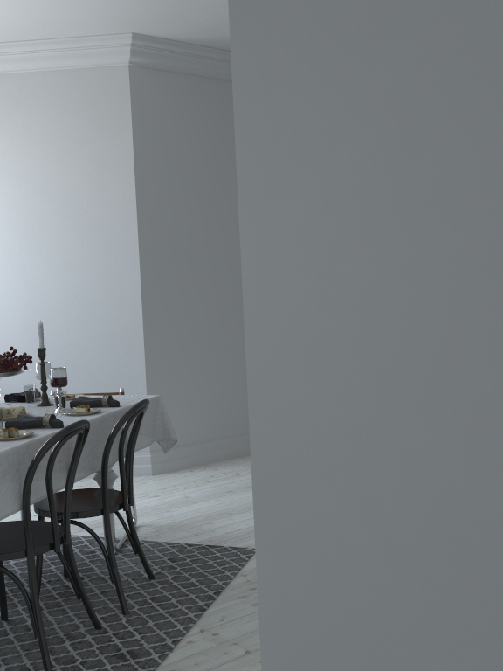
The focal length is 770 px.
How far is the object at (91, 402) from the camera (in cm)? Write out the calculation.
Edges: (69, 402), (119, 401)
True size ≈ 25.1 cm
Apparent size = √((119 - 69)² + (402 - 401)²) = 50 px
Depth = focal length × true size / apparent size = 770 × 25.1 / 50 = 386.5 cm
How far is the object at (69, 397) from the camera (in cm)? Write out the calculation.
Edges: (50, 397), (83, 397)
True size ≈ 18.2 cm
Apparent size = 83 - 50 = 33 px
Depth = focal length × true size / apparent size = 770 × 18.2 / 33 = 424.7 cm
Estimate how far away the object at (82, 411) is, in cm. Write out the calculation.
Edges: (64, 411), (101, 411)
True size ≈ 17.2 cm
Apparent size = 101 - 64 = 37 px
Depth = focal length × true size / apparent size = 770 × 17.2 / 37 = 357.9 cm
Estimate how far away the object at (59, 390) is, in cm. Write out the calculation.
Edges: (58, 367), (58, 413)
True size ≈ 22.2 cm
Apparent size = 413 - 367 = 46 px
Depth = focal length × true size / apparent size = 770 × 22.2 / 46 = 371.6 cm
